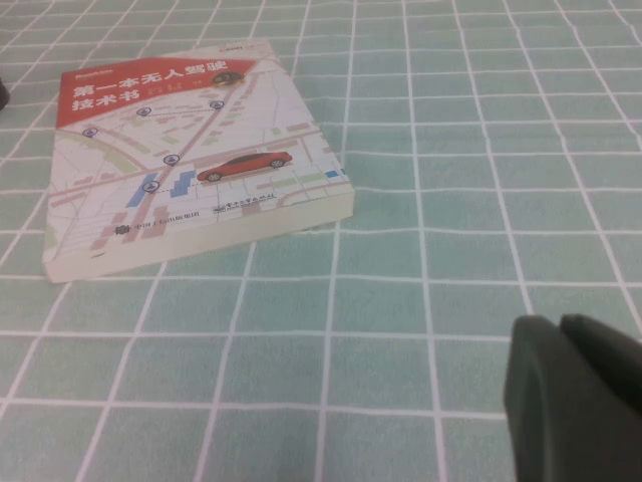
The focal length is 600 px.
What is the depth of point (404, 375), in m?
0.27
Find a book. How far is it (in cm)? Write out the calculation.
Pixel: (192, 151)
Endpoints: (50, 181), (314, 121)
Size in pixels = sqrt((314 - 50)**2 + (181 - 121)**2) = 271 px
Actual size ~ 17.2 cm
Distance = focal length * actual size / size in pixels = 600 * 17.2 / 271 = 38.1 cm
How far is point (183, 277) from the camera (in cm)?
32.8
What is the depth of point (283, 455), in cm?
24.4
